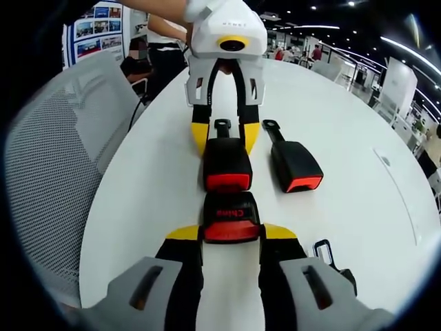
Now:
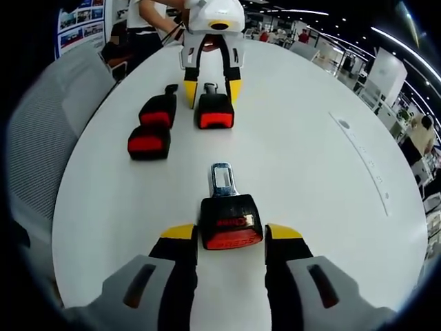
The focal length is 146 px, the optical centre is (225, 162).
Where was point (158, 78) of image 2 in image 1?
hidden
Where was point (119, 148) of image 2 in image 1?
[174, 214]
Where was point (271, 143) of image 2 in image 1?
[344, 199]
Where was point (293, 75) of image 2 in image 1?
[332, 104]
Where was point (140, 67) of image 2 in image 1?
[170, 88]
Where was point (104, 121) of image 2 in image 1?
[137, 161]
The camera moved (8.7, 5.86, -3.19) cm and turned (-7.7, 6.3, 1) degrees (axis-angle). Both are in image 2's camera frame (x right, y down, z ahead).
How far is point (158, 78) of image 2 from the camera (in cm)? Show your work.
Same point in image 1: hidden, so can't triangulate
Estimated depth ~ 32.3 cm
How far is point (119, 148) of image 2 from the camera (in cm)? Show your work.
Same point in image 1: (174, 214)
Lens distortion: too large to triangulate
Estimated depth ~ 17.4 cm
